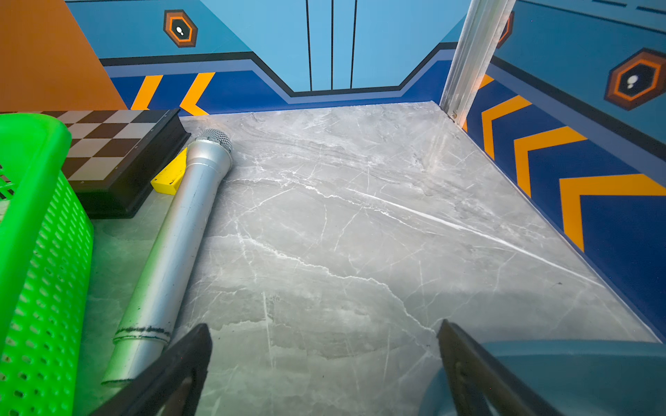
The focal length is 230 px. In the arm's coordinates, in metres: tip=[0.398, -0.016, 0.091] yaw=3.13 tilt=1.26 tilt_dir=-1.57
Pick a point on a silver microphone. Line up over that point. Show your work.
Silver microphone: at (173, 244)
Where the gripper would land: (329, 381)
Gap right in the picture ≈ -0.125 m
Gap up in the picture ≈ 0.078 m
Picture right, in the arm's axes = (cos(yaw), sin(yaw)) = (cos(3.13), sin(3.13)) = (-1.000, 0.012)
Picture up, in the arm's axes = (-sin(yaw), cos(yaw)) = (-0.012, -1.000)
Move = gap right × picture right + gap up × picture up = -0.125 × (-1.000, 0.012) + 0.078 × (-0.012, -1.000) = (0.124, -0.080) m
New position = tip + move = (0.398, -0.016) + (0.124, -0.080) = (0.522, -0.096) m
Distance to move = √(0.124² + (-0.080)²) = 0.148 m
Lined up to begin with (within 0.02 m)? 0.148 ≥ 0.02, so no
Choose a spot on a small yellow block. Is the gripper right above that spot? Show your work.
Small yellow block: at (169, 176)
Where the gripper would land: (329, 381)
Gap right in the picture ≈ -0.182 m
Gap up in the picture ≈ 0.175 m
Picture right, in the arm's axes = (cos(yaw), sin(yaw)) = (cos(3.13), sin(3.13)) = (-1.000, 0.012)
Picture up, in the arm's axes = (-sin(yaw), cos(yaw)) = (-0.012, -1.000)
Move = gap right × picture right + gap up × picture up = -0.182 × (-1.000, 0.012) + 0.175 × (-0.012, -1.000) = (0.180, -0.177) m
New position = tip + move = (0.398, -0.016) + (0.180, -0.177) = (0.578, -0.193) m
Distance to move = √(0.180² + (-0.177)²) = 0.252 m
Lined up (within 0.02 m)? 0.252 ≥ 0.02, so no
